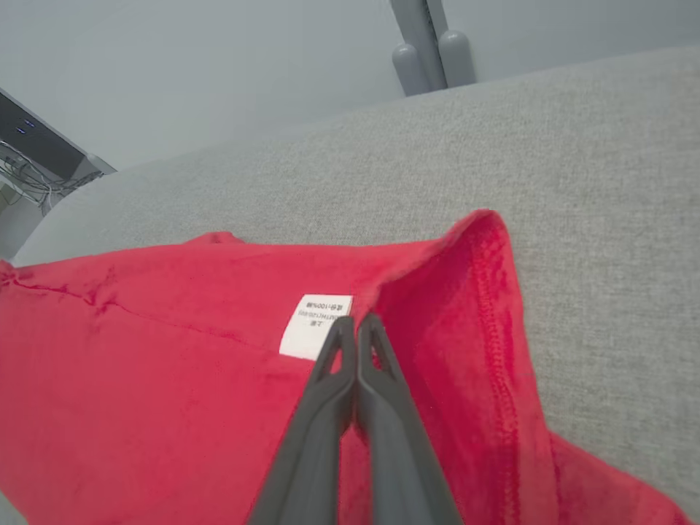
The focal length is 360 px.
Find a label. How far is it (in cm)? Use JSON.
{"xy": [321, 308], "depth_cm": 15.8}
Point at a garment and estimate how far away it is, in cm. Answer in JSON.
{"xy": [179, 332], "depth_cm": 19.1}
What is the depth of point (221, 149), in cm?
34.8
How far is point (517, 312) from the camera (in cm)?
13.4
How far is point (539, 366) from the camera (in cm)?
12.6
